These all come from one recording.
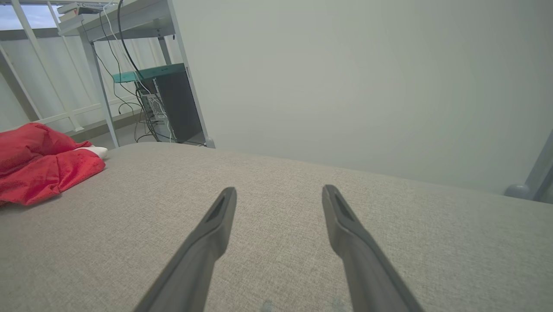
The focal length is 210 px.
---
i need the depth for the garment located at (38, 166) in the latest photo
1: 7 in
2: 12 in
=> 2: 12 in
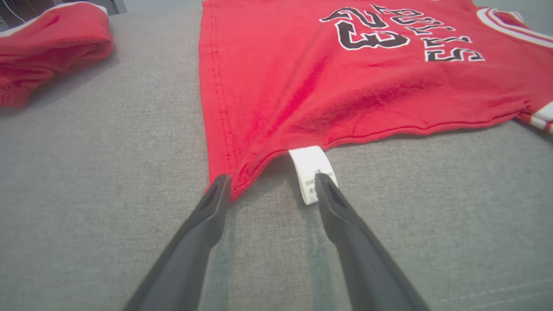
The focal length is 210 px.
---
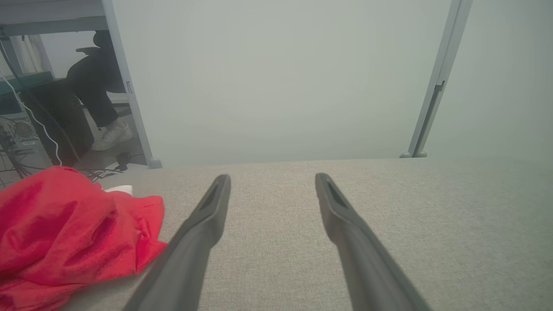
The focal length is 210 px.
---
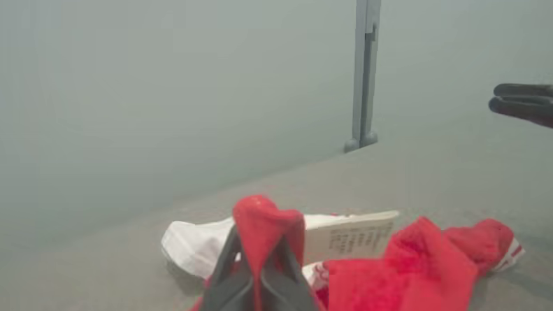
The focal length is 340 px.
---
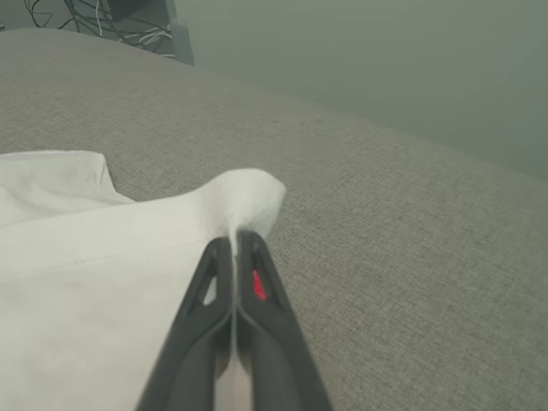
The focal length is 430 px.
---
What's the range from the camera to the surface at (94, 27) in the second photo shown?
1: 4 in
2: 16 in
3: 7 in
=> 3: 7 in
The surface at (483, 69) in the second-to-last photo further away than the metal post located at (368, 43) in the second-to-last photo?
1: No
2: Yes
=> 2: Yes
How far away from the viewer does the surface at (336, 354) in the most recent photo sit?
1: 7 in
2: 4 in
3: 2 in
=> 1: 7 in
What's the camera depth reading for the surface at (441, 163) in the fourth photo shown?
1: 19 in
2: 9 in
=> 1: 19 in
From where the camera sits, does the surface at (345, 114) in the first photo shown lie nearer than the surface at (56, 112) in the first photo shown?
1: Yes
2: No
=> 1: Yes
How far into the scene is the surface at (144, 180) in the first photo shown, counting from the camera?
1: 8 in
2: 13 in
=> 2: 13 in
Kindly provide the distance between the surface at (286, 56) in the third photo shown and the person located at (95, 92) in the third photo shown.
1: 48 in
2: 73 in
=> 1: 48 in
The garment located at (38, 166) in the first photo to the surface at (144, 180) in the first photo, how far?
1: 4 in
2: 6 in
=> 2: 6 in
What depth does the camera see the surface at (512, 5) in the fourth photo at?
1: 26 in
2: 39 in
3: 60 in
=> 2: 39 in
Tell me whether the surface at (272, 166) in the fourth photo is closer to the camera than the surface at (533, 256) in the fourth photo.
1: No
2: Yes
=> 1: No
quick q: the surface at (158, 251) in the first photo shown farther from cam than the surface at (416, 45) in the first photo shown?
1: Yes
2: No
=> 2: No
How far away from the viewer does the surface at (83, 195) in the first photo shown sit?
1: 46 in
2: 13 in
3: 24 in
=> 2: 13 in
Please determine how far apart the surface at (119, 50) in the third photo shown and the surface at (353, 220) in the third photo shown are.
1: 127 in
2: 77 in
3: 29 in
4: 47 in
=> 3: 29 in
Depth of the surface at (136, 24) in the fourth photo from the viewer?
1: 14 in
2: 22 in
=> 2: 22 in
